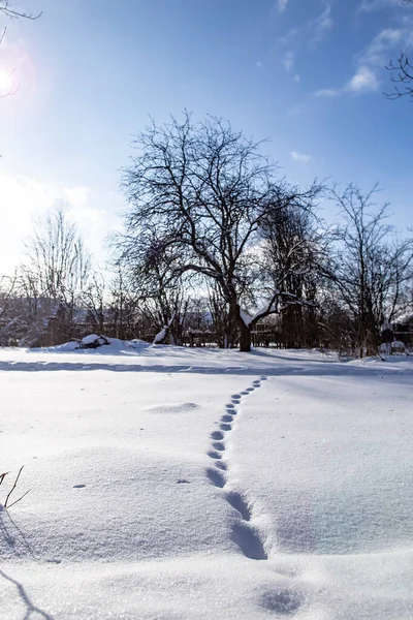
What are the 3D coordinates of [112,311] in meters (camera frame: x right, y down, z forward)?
(-3.94, 0.06, 17.50)

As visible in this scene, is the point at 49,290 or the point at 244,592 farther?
the point at 49,290

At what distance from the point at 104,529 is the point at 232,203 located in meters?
9.23

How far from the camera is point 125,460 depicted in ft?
6.33

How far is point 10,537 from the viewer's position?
1234 mm

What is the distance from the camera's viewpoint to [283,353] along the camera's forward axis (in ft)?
31.3

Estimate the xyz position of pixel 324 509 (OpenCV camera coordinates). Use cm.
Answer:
(44, 74, 155)

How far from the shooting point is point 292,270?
32.7 feet

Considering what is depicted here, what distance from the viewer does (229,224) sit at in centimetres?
1007

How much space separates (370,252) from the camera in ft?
38.3

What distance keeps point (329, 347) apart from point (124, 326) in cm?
804

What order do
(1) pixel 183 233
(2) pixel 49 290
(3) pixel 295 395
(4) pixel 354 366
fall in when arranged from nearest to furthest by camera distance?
(3) pixel 295 395 → (4) pixel 354 366 → (1) pixel 183 233 → (2) pixel 49 290

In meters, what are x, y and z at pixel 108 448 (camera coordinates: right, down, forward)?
(-0.49, 0.69, 2.10)

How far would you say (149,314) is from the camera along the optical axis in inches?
704

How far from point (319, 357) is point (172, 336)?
20.5 ft

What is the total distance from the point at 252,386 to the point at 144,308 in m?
12.3

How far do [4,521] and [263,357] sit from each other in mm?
7340

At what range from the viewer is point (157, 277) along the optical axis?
31.3 feet

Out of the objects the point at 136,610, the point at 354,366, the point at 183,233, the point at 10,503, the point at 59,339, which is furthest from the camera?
the point at 59,339

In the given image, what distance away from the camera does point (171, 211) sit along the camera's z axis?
979cm

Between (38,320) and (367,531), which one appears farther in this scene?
(38,320)

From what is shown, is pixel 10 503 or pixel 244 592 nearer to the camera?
pixel 244 592

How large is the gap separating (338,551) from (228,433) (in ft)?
4.58
